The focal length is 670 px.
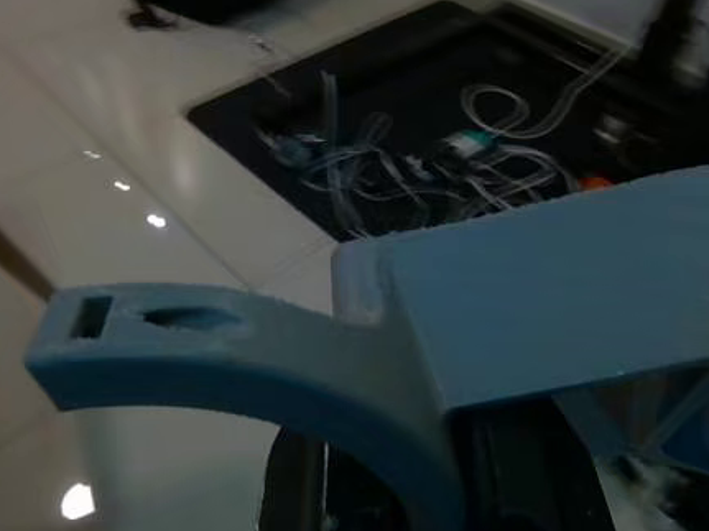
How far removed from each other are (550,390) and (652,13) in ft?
5.067

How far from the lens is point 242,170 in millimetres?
1332

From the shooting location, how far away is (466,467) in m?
0.071

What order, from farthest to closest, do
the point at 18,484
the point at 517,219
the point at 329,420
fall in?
1. the point at 18,484
2. the point at 517,219
3. the point at 329,420

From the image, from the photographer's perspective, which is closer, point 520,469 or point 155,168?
point 520,469

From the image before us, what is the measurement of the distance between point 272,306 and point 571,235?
38 mm

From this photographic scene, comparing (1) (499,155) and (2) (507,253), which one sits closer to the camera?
(2) (507,253)

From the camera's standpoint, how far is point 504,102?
57.33 inches

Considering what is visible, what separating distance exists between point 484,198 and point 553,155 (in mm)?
193

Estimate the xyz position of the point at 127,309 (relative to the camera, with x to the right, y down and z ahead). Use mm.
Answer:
(-22, 4, 67)

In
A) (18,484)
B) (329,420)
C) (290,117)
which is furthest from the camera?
(290,117)

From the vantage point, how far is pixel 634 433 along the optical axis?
9.5 centimetres

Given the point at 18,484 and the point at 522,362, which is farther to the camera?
the point at 18,484

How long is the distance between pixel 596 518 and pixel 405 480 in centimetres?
2.0

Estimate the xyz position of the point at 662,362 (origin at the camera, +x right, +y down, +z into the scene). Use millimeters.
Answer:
(30, 9, 66)

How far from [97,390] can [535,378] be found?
43 mm

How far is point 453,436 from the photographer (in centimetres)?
7.0

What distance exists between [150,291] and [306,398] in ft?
0.065

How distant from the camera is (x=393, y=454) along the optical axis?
0.065 meters

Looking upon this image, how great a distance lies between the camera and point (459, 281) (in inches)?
3.15

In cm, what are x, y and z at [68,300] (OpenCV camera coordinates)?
(-2.9, 0.4, 6.9)

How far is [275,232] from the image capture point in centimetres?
121.7

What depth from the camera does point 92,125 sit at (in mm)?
1440
